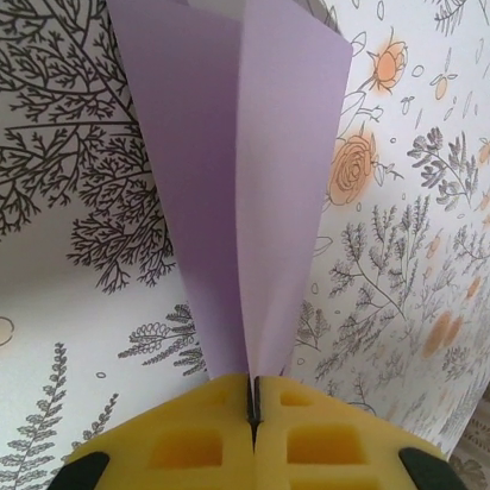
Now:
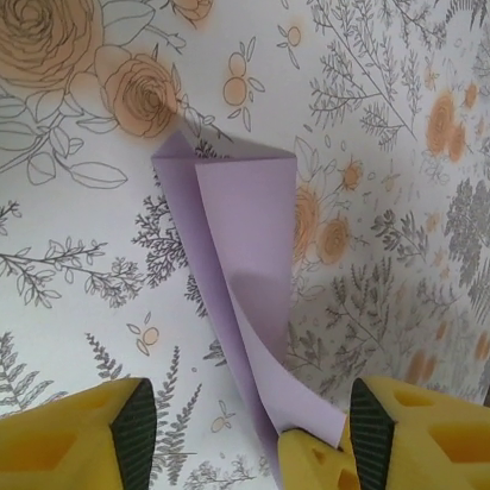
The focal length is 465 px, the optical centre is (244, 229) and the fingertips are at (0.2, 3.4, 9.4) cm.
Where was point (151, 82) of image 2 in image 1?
out of view
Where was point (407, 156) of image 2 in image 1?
[472, 47]
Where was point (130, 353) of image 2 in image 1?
out of view
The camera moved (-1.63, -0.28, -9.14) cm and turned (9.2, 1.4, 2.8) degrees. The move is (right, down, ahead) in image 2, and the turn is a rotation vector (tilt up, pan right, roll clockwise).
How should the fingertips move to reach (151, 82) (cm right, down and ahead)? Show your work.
Same point in image 1: out of view, so can't triangulate
Depth ~ 15.6 cm
Right of the camera = (x - centre x) * depth / focal length = (151 - 244) * 15.6 / 465 = -3.1 cm
Down from the camera = (y - centre y) * depth / focal length = (82 - 229) * 15.6 / 465 = -4.9 cm
From the fingertips = (right, down, depth) - fingertips = (-3.1, -4.9, 15.6) - (0.2, 3.4, 9.4) = (-3.3, -8.3, 6.2) cm
Between the fingers? no
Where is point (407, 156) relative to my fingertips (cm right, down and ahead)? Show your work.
Same point in image 1: (472, 47)
Lens distortion: small
Corrected for the turn = (472, 47) rotated by (-9.2, -1.4, -2.8) degrees = (441, 120)
Parallax in y = 120 - 156 = -36 px
Pixels from centre = 120 - 229 = -109 px
Depth = (focal length * move down - pixels from centre * move ahead) / parallax = (465 * (-0.28) - (-109) * (-9.14)) / (-36) = (-130.2 - 996.26) / (-36) = -1126.46 / (-36) = 31.3 cm
Right of the camera = (x - centre x) * depth / focal length = (407 - 244) * 31.3 / 465 = 11.0 cm
Down from the camera = (y - centre y) * depth / focal length = (156 - 229) * 31.3 / 465 = -4.9 cm
From the fingertips = (right, down, depth) - fingertips = (11.0, -4.9, 31.3) - (0.2, 3.4, 9.4) = (10.8, -8.3, 21.9) cm
Between the fingers? no
